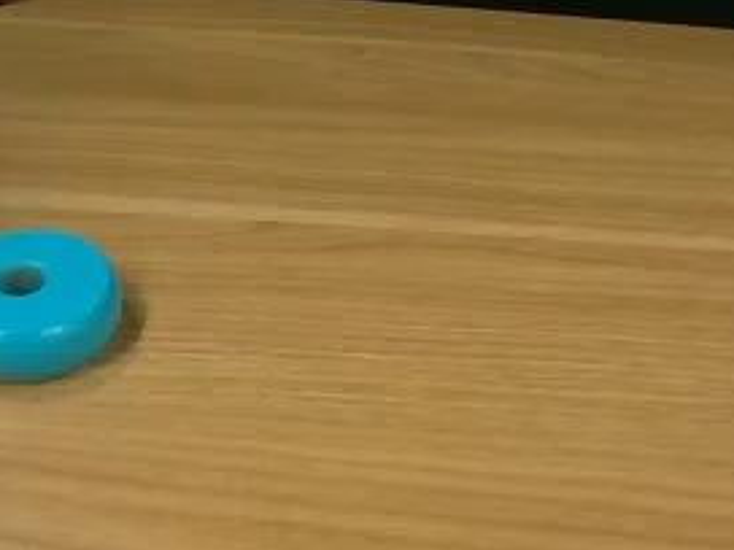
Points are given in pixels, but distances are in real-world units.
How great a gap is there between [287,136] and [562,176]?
0.123 meters

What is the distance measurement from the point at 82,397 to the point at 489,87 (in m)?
0.282

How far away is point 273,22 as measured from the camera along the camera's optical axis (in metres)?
0.570

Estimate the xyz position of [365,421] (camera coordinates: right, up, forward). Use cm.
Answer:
(0.0, -4.6, 32.7)

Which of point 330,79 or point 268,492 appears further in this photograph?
point 330,79

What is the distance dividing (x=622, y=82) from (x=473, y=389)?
26.1 centimetres

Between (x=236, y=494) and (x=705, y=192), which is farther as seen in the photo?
(x=705, y=192)

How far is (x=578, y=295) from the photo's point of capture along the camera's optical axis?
389mm

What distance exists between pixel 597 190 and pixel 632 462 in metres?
0.162

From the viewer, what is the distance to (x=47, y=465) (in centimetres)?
30.4

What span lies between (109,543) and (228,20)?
0.356m

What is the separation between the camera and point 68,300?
334mm

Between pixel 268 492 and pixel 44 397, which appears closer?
pixel 268 492

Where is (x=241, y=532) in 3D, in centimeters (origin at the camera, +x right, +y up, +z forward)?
(-3.4, -7.1, 28.9)

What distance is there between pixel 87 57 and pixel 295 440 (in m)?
0.282

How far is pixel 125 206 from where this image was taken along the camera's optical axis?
16.40 inches

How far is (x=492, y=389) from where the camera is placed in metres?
0.343

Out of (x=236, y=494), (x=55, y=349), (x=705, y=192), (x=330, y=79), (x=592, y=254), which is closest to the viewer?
(x=236, y=494)

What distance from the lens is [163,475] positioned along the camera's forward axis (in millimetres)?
304

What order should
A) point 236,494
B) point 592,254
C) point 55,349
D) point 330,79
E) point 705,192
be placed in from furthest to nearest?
point 330,79, point 705,192, point 592,254, point 55,349, point 236,494

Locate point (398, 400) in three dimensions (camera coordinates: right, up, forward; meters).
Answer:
(0.010, -0.040, 0.337)

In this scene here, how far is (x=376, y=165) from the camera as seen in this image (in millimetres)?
454

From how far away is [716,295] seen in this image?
1.297 ft
